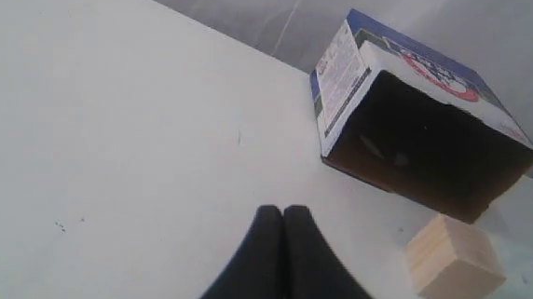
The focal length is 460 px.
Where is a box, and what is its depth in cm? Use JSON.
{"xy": [416, 138], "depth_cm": 56.5}
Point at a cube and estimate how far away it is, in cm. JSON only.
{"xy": [454, 263], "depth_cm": 42.2}
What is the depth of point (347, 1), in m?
0.763
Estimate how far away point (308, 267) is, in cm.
8.5
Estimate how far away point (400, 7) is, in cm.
76.7
